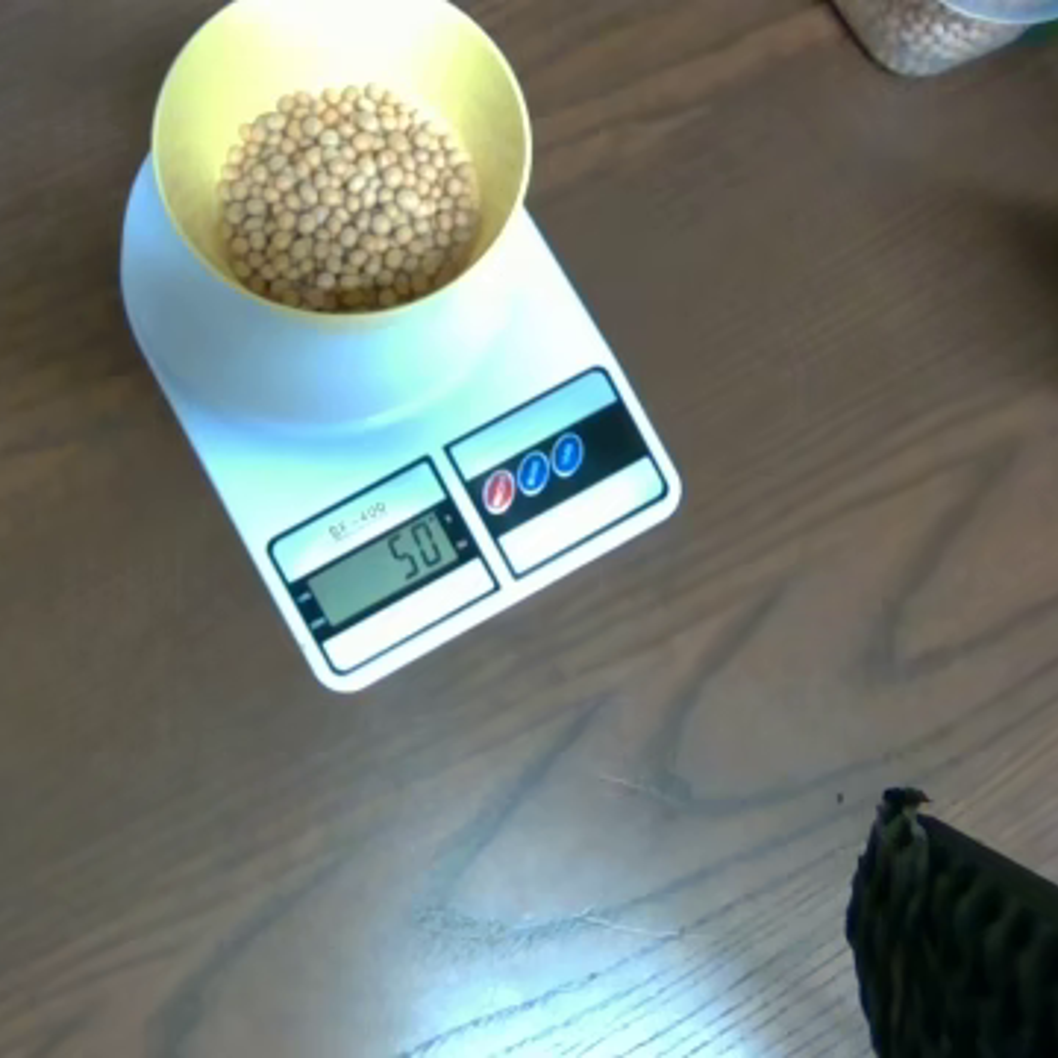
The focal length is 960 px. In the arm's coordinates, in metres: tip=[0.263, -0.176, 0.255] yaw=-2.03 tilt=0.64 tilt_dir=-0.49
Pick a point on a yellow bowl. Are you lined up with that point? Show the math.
Yellow bowl: at (218, 83)
Spot straight below the gripper: (395, 754)
Gap right in the image ≈ -0.063 m
Gap up in the image ≈ 0.222 m
Image right, in the arm's axes = (cos(yaw), sin(yaw)) = (cos(-2.03), sin(-2.03)) = (-0.443, -0.896)
Image up, in the arm's axes = (-sin(yaw), cos(yaw)) = (0.896, -0.443)
Move = gap right × image right + gap up × image up = -0.063 × (-0.443, -0.896) + 0.222 × (0.896, -0.443) = (0.227, -0.042) m
Target = tip + move = (0.263, -0.176) + (0.227, -0.042) = (0.490, -0.218) m
Distance to move = √(0.227² + (-0.042)²) = 0.231 m
Lined up (within 0.02 m)? 0.231 ≥ 0.02, so no
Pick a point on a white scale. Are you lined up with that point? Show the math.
White scale: at (415, 518)
Spot straight below the gripper: (395, 754)
Gap right in the image ≈ 0.006 m
Gap up in the image ≈ 0.084 m
Image right, in the arm's axes = (cos(yaw), sin(yaw)) = (cos(-2.03), sin(-2.03)) = (-0.443, -0.896)
Image up, in the arm's axes = (-sin(yaw), cos(yaw)) = (0.896, -0.443)
Move = gap right × image right + gap up × image up = 0.006 × (-0.443, -0.896) + 0.084 × (0.896, -0.443) = (0.073, -0.043) m
Target = tip + move = (0.263, -0.176) + (0.073, -0.043) = (0.336, -0.219) m
Distance to move = √(0.073² + (-0.043)²) = 0.085 m
Lined up (within 0.02 m)? 0.085 ≥ 0.02, so no
